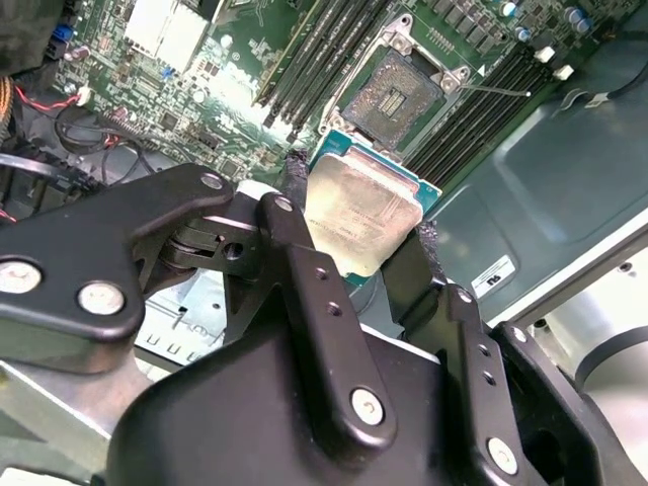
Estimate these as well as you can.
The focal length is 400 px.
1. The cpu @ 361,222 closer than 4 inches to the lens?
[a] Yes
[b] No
b
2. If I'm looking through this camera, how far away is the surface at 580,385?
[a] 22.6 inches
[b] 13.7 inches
b
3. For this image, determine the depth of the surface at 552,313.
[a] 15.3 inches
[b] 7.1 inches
a
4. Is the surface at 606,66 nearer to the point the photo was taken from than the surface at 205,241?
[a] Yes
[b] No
b
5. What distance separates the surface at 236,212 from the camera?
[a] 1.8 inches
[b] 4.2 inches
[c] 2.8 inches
b
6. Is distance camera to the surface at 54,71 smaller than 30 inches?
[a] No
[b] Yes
b
